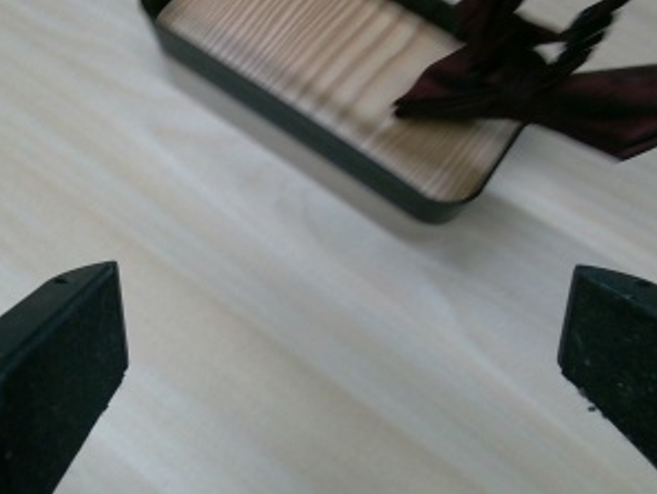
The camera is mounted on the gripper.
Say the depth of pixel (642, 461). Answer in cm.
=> Close to 21.4 cm.
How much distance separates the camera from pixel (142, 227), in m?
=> Estimated at 0.236 m.
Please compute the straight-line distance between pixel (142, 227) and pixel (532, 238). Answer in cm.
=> About 19.3 cm.
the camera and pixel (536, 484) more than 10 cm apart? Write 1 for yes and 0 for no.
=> 1
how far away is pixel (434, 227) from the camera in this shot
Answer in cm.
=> Approximately 24.2 cm.
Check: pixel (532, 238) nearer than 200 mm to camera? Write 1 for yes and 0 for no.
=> 0
